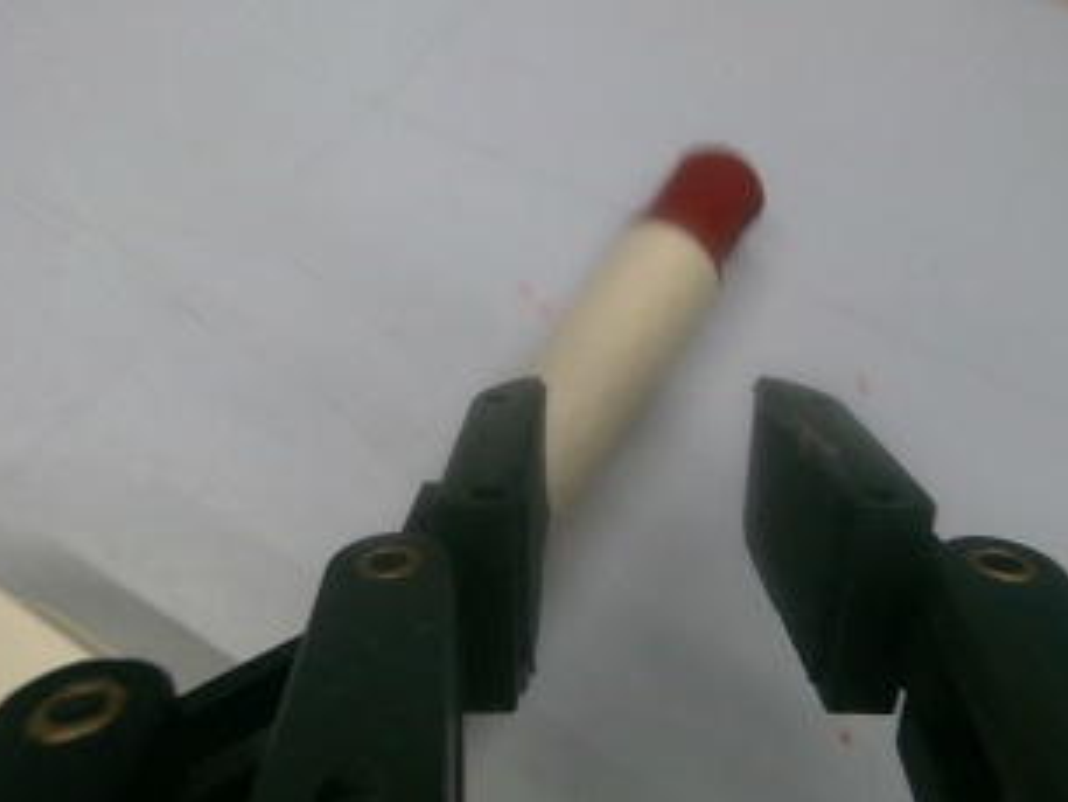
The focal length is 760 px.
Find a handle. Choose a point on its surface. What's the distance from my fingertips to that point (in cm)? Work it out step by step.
Where the fingertips would meet: pixel (646, 478), depth ≈ 11.2 cm
Handle: pixel (628, 344), depth ≈ 14.5 cm
Ahead = object depth − fingertip depth = 14.5 − 11.2 = 3.3 cm
Right of the fingertips ≈ -0.1 cm
Down from the fingertips ≈ -2.3 cm
Total distance = √(ahead² + right² + down²) = √(3.3² + (-0.1)² + (-2.3)²) = 4.0 cm
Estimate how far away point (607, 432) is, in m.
0.14
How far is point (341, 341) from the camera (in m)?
0.16
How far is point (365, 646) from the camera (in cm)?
6.3
